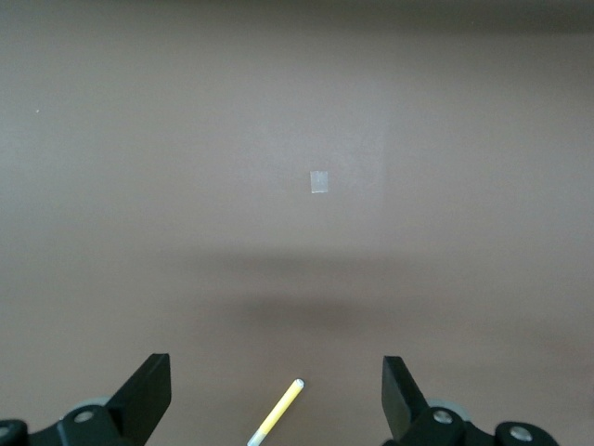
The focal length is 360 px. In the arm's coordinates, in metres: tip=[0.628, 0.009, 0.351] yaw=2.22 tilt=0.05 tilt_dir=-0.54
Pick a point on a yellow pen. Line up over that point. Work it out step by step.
Yellow pen: at (278, 411)
Where the gripper would land: (303, 243)
Gap right in the image ≈ -0.041 m
Gap up in the image ≈ -0.248 m
Image right, in the arm's axes = (cos(yaw), sin(yaw)) = (cos(2.22), sin(2.22)) = (-0.605, 0.797)
Image up, in the arm's axes = (-sin(yaw), cos(yaw)) = (-0.797, -0.605)
Move = gap right × image right + gap up × image up = -0.041 × (-0.605, 0.797) + (-0.248) × (-0.797, -0.605) = (0.222, 0.117) m
Target = tip + move = (0.628, 0.009) + (0.222, 0.117) = (0.850, 0.126) m
Length of the move = √(0.222² + 0.117²) = 0.251 m
Lined up to begin with (within 0.02 m)? 0.251 ≥ 0.02, so no
